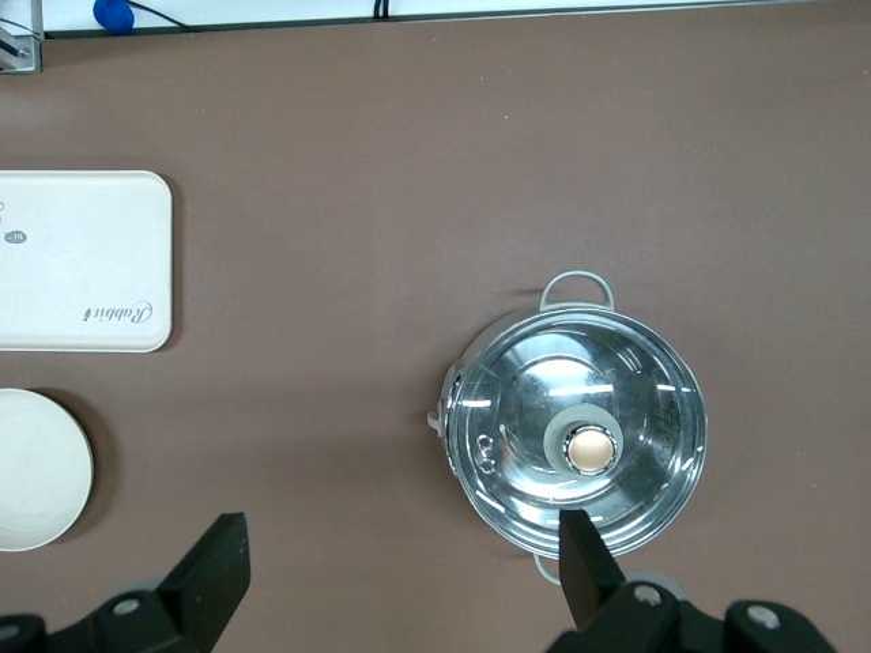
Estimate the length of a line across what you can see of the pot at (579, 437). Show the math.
Actual size ≈ 23.9 cm
Edge pixels: (484, 519), (663, 340)
Size in pixels = √((663 − 484)² + (519 − 340)²) = 253 px
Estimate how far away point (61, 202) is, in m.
0.643
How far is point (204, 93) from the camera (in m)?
0.636
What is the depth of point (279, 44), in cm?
63.1
